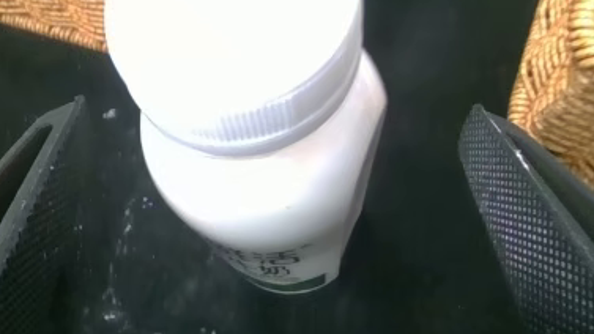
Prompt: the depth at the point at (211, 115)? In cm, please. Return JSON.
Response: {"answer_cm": 7.3}

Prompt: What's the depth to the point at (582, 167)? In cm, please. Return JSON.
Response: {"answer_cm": 20.2}

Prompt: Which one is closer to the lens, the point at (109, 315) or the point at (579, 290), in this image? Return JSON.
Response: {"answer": "point at (579, 290)"}

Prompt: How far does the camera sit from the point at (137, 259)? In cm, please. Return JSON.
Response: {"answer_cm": 21.1}

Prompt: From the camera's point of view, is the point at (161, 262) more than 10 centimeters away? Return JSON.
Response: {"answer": true}

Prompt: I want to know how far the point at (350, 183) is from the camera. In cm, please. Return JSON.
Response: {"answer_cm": 10.6}

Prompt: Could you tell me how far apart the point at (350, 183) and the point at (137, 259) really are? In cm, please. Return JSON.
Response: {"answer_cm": 13.5}

